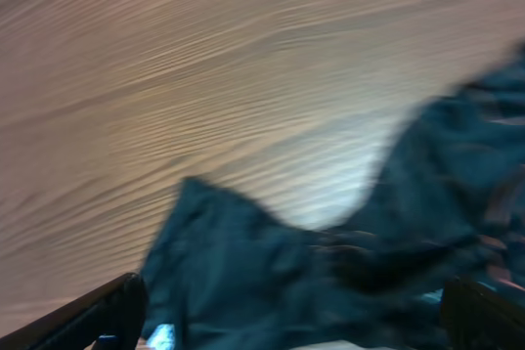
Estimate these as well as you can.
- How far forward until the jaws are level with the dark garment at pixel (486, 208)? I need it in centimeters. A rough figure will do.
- 14 centimeters
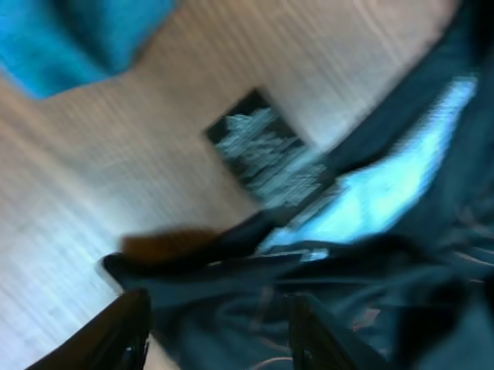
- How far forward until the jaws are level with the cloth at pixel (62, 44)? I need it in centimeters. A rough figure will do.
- 5 centimeters
